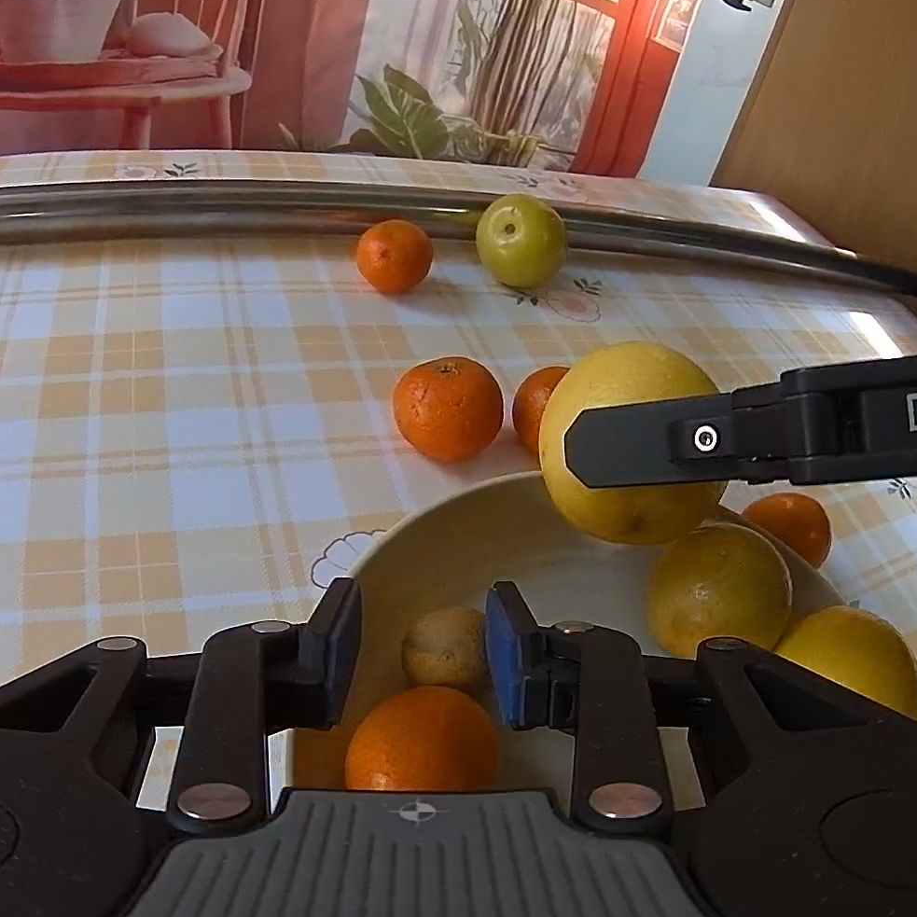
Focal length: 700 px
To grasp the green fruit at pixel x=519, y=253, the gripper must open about 4.8 cm.
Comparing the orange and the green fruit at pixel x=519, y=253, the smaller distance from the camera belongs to the orange.
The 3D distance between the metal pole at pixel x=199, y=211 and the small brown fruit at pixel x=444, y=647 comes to 25.1 cm.
